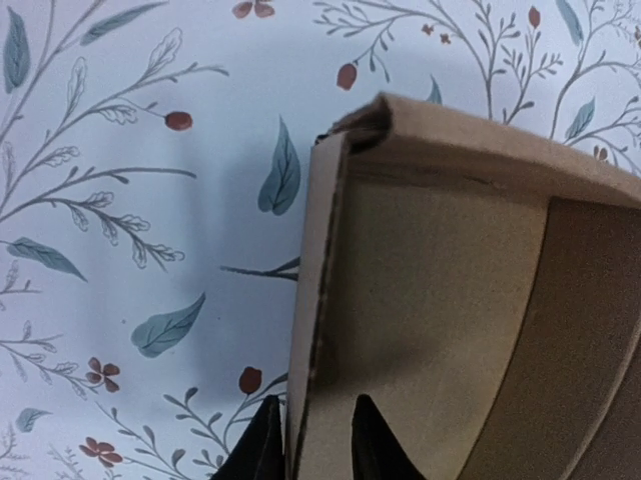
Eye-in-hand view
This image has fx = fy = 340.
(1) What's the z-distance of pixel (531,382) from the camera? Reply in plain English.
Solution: The depth of pixel (531,382) is 10.8 cm.
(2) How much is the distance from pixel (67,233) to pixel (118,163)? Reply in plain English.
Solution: Straight-line distance, pixel (67,233) to pixel (118,163): 2.9 cm.
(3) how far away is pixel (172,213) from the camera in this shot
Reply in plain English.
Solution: From where the picture was taken, pixel (172,213) is about 9.2 cm away.
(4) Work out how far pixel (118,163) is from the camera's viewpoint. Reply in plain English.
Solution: From where the picture was taken, pixel (118,163) is about 8.7 cm away.
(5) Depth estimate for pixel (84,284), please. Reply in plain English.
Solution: The z-distance from the camera to pixel (84,284) is 9.2 cm.
